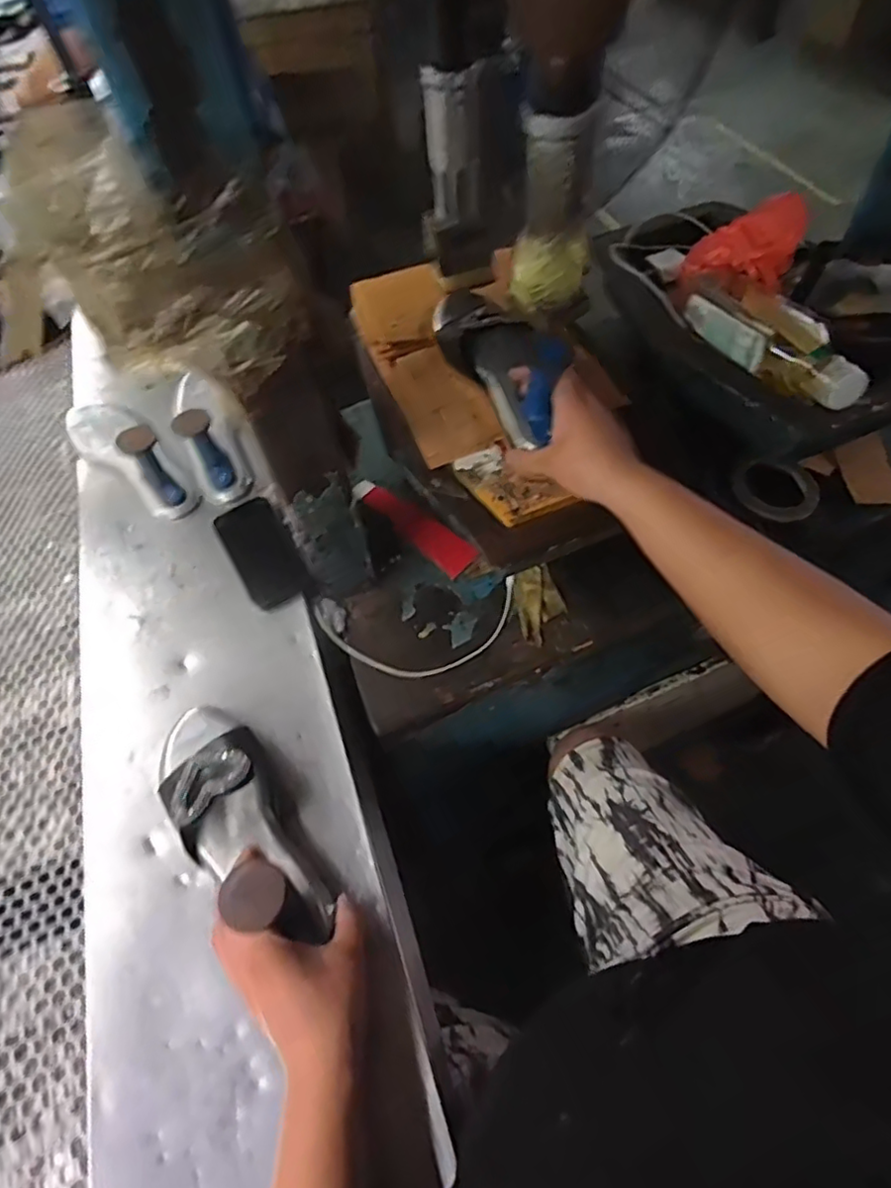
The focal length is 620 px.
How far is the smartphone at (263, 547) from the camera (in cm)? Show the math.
Edge pixels: (237, 505), (288, 603)
Actual span across the view: about 12.4 cm
Apparent span = sqrt((288 - 237)^2 + (603 - 505)^2) = 110 px
Distance from the camera = focal length * actual span / apparent span = 620 * 12.4 / 110 = 69.9 cm
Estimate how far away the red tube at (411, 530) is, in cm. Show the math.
Edge pixels: (361, 482), (470, 568)
Actual span across the view: about 17.0 cm
Apparent span = sqrt((470 - 361)^2 + (568 - 482)^2) = 139 px
Distance from the camera = focal length * actual span / apparent span = 620 * 17.0 / 139 = 75.8 cm
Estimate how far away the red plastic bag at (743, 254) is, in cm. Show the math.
Edge pixels: (679, 303), (808, 224)
Actual span across the view: about 17.0 cm
Apparent span = sqrt((808 - 679)^2 + (303 - 224)^2) = 151 px
Distance from the camera = focal length * actual span / apparent span = 620 * 17.0 / 151 = 69.8 cm
